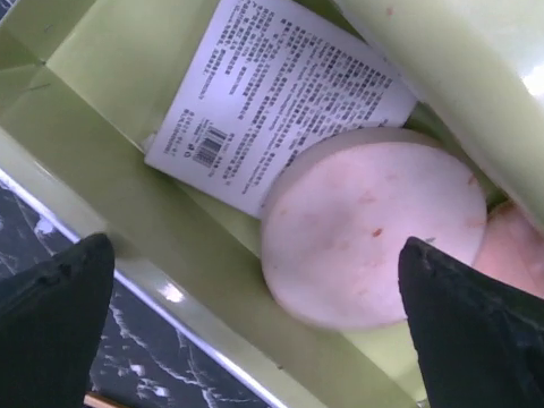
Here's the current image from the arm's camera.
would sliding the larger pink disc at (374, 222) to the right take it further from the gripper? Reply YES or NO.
YES

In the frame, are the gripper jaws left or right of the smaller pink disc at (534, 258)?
Left

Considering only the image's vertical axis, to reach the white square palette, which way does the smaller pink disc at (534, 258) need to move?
Up

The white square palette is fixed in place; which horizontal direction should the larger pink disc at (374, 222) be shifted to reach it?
Left

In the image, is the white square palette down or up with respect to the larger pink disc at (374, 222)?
Up

